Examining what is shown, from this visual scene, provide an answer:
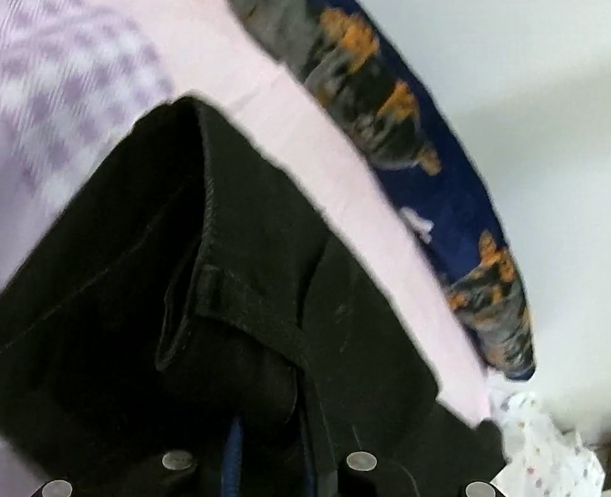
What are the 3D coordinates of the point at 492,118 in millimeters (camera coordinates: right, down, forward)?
(292, -203, 539)

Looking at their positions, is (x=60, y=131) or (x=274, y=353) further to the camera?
(x=60, y=131)

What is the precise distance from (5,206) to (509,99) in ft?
2.019

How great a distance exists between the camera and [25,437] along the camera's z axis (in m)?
0.109

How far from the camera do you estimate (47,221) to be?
159 millimetres

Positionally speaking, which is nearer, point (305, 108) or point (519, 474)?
point (305, 108)

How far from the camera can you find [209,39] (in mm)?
312

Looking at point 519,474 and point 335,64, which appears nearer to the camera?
point 335,64

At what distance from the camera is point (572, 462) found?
38.47 inches

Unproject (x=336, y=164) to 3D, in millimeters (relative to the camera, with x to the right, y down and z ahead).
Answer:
(35, -94, 431)

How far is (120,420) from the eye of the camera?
125 millimetres

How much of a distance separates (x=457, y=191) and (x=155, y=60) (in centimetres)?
40.1

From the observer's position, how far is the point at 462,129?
565 millimetres

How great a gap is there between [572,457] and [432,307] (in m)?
1.072

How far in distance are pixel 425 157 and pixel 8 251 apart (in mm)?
447

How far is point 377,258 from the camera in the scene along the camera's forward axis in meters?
0.449

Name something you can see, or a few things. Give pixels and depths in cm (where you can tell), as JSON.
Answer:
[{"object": "black pants", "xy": [162, 296]}, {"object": "white dotted cloth", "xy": [551, 476], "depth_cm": 91.2}, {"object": "white wall", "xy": [551, 41], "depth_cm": 42.4}]

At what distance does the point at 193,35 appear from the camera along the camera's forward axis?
0.969 feet
